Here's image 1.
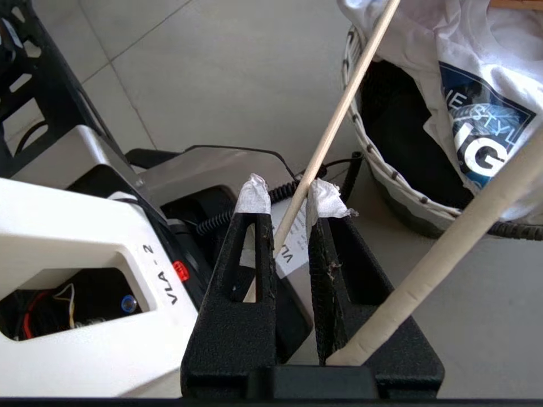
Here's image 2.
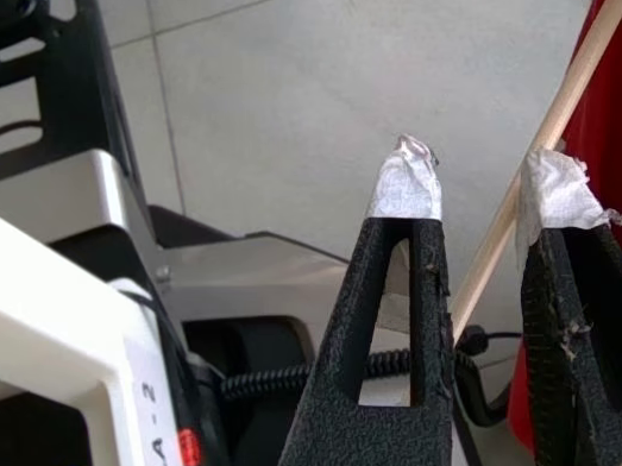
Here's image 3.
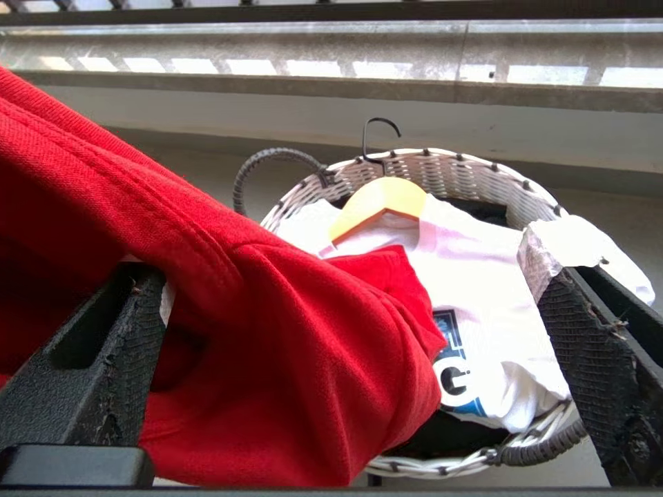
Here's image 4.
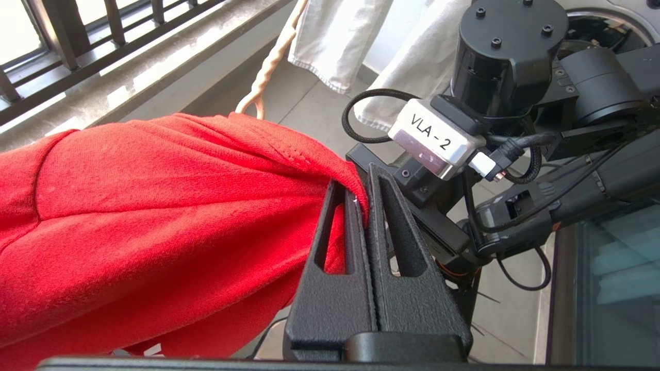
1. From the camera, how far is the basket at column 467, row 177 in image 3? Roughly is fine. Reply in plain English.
The camera is separated from the basket at column 467, row 177 in image 3 by 0.53 m.
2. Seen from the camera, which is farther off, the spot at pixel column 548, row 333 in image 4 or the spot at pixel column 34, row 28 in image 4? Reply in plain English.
In terms of distance to the camera, between the spot at pixel column 548, row 333 in image 4 and the spot at pixel column 34, row 28 in image 4 the larger belongs to the spot at pixel column 548, row 333 in image 4.
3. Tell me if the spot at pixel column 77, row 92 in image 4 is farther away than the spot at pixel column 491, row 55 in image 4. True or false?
True
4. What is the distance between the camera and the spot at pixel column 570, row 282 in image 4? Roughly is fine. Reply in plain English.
Along the camera's viewing axis, the spot at pixel column 570, row 282 in image 4 is 1.30 m out.
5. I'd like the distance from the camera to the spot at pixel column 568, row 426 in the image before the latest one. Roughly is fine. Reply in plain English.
The photo places the spot at pixel column 568, row 426 in the image before the latest one at a depth of 0.34 m.
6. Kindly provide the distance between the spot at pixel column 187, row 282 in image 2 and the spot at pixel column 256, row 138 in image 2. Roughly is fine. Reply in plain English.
The 3D distance between the spot at pixel column 187, row 282 in image 2 and the spot at pixel column 256, row 138 in image 2 comes to 0.39 m.
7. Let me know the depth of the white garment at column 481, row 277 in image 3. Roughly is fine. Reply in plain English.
In camera coordinates, the white garment at column 481, row 277 in image 3 has a depth of 0.45 m.
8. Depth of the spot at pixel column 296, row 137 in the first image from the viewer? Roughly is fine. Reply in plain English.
Along the camera's viewing axis, the spot at pixel column 296, row 137 in the first image is 0.83 m out.
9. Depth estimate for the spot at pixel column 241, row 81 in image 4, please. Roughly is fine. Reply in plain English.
The camera is separated from the spot at pixel column 241, row 81 in image 4 by 1.31 m.
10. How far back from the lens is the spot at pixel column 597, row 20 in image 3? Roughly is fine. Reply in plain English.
The z-distance from the camera to the spot at pixel column 597, row 20 in image 3 is 0.58 m.
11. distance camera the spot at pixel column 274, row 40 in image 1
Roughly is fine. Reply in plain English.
The spot at pixel column 274, row 40 in image 1 lies at roughly 0.89 m from the camera.
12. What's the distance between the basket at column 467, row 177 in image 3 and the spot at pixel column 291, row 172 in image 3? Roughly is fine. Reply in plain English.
The spot at pixel column 291, row 172 in image 3 lies at a distance from the basket at column 467, row 177 in image 3 of about 0.51 m.
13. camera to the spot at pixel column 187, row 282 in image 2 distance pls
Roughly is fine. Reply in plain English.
Along the camera's viewing axis, the spot at pixel column 187, row 282 in image 2 is 0.72 m out.
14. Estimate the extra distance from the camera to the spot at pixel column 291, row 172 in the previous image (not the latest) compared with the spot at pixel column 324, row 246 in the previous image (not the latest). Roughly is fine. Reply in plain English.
Seen from the camera, the spot at pixel column 291, row 172 in the previous image (not the latest) lies further off than the spot at pixel column 324, row 246 in the previous image (not the latest) by about 0.46 m.
